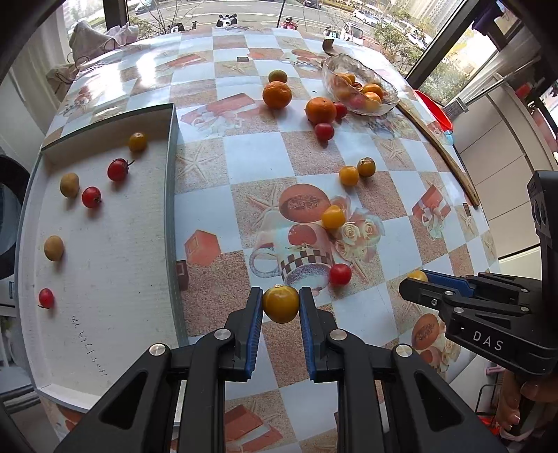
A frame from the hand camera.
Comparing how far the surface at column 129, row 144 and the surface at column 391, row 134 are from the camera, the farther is the surface at column 391, row 134.
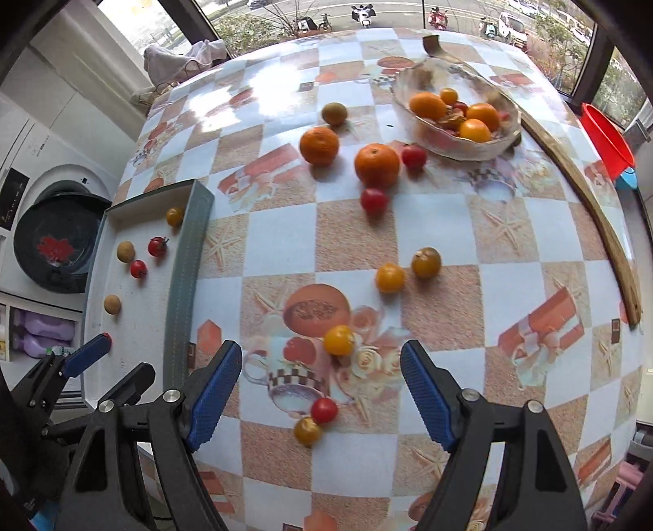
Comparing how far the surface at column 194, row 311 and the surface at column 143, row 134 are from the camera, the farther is the surface at column 143, row 134.
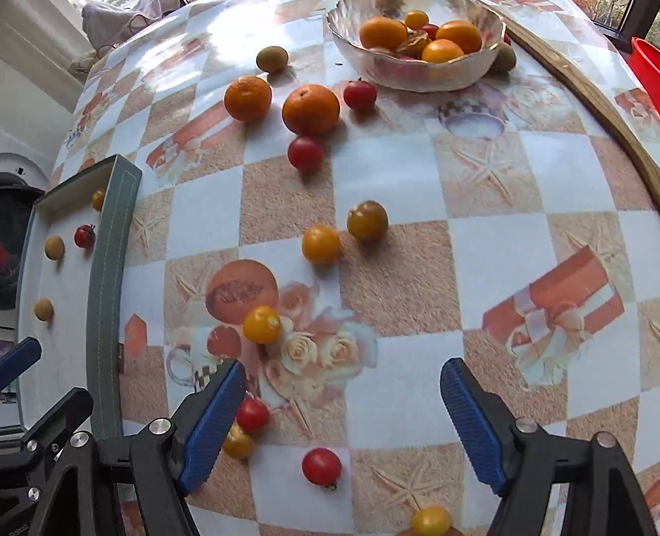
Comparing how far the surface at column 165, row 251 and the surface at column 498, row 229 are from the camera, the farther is the surface at column 165, row 251.
